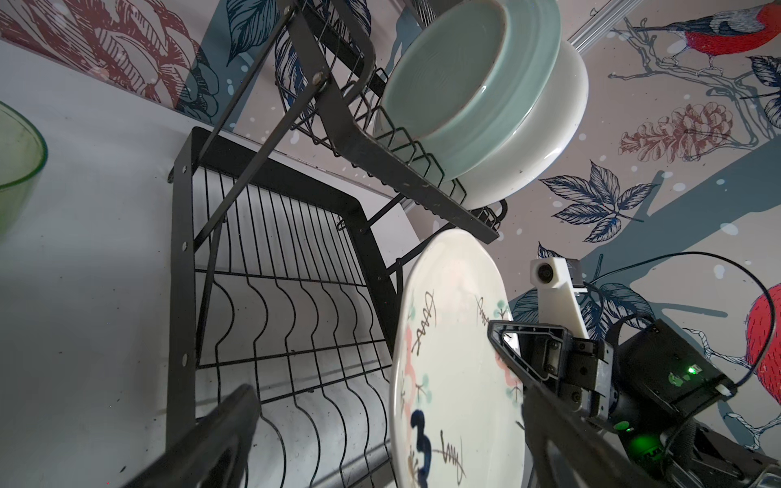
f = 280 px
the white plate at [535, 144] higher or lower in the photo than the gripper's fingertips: Higher.
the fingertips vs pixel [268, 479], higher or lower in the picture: Higher.
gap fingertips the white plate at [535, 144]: 0.22 m.
